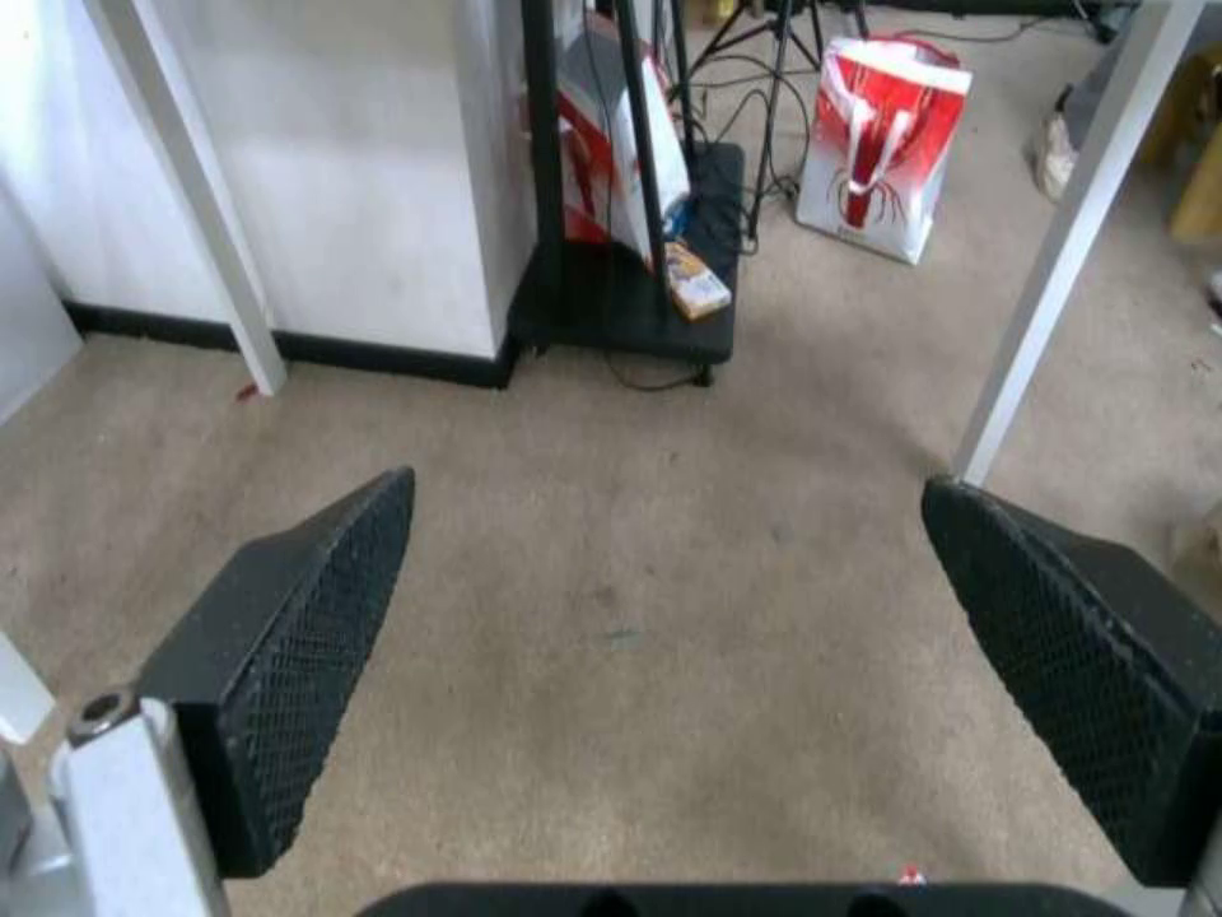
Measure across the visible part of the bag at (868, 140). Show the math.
Real size ~ 27.2 cm
Edge pixels: (813, 125), (946, 161)
Size in the image = sqrt((946 - 813)**2 + (161 - 125)**2) = 138 px
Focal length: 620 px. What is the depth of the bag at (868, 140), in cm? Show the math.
Distance from the camera = focal length * real size / size in the image = 620 * 27.2 / 138 = 122.2 cm
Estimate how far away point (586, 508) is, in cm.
96.7
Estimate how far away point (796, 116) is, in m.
1.80
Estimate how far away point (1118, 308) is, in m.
1.27
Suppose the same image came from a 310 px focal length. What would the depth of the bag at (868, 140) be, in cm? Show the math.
Distance from the camera = focal length * real size / size in the image = 310 * 27.2 / 138 = 61.1 cm
